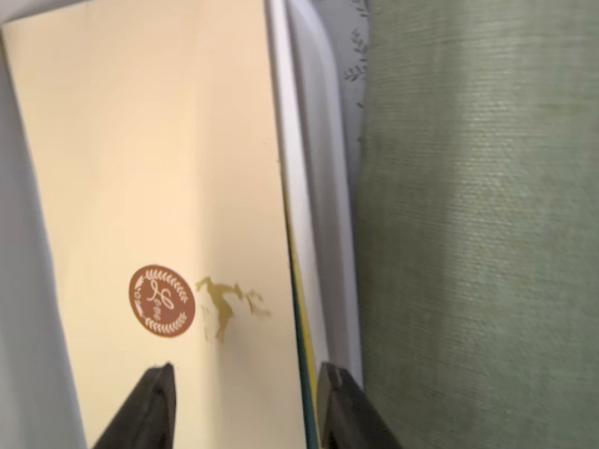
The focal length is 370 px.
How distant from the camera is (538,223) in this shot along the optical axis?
145 millimetres

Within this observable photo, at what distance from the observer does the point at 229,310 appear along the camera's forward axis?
13.6cm

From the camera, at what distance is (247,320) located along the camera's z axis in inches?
5.38

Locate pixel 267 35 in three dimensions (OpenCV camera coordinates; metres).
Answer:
(-0.011, -0.056, 0.113)

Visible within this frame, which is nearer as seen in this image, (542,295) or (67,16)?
(67,16)

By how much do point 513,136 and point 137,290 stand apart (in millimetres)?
146

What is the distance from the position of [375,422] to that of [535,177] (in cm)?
10.3

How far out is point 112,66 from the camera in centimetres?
11.7

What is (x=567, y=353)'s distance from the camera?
0.153m

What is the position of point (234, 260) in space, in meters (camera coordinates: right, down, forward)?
(-0.024, 0.011, 0.131)

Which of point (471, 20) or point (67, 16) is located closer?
point (67, 16)

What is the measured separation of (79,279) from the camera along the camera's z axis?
14.4 cm

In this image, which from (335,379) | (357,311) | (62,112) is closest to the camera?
(335,379)

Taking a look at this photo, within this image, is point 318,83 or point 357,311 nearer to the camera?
point 318,83

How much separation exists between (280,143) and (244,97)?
0.018 metres

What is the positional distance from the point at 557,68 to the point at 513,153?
0.031 metres

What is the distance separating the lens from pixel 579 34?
0.136 meters

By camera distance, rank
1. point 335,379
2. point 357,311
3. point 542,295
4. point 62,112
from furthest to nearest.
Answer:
point 357,311 → point 542,295 → point 62,112 → point 335,379

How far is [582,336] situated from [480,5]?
4.48 inches

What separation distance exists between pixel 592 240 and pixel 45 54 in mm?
203

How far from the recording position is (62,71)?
12.0 cm

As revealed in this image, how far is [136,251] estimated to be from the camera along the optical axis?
0.444 feet

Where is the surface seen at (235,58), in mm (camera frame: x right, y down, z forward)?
(-21, -50, 114)
